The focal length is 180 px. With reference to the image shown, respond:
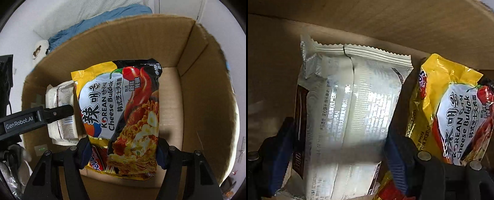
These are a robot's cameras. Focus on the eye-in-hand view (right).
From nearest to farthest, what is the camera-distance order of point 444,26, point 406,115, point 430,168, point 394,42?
point 430,168 < point 444,26 < point 394,42 < point 406,115

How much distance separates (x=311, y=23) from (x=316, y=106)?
0.075m

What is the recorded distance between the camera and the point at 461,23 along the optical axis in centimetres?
8.9

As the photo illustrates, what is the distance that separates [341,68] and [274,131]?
0.288 ft

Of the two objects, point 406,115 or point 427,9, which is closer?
point 427,9

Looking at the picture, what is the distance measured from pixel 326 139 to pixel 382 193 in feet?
0.332

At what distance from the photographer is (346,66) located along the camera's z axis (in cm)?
9.0

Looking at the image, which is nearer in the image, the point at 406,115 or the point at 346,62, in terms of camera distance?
the point at 346,62

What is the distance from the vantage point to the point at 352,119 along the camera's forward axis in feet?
0.309

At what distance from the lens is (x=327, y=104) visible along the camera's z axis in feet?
0.288

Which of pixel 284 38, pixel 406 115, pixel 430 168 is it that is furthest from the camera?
pixel 406 115

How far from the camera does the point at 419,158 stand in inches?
3.36

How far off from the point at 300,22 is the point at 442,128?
14.0 cm

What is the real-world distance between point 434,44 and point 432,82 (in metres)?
0.031

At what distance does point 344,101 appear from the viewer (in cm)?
9.0

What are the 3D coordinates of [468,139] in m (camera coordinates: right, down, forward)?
(0.092, 0.039, 0.152)

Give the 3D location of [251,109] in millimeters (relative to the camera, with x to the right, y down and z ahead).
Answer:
(-93, 10, 122)

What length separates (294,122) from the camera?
10.3 cm

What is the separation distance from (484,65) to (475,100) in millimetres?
56

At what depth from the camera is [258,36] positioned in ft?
0.370

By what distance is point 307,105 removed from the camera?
9.2cm

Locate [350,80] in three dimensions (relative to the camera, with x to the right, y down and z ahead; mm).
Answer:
(-10, -9, 89)

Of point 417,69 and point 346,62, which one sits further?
point 417,69
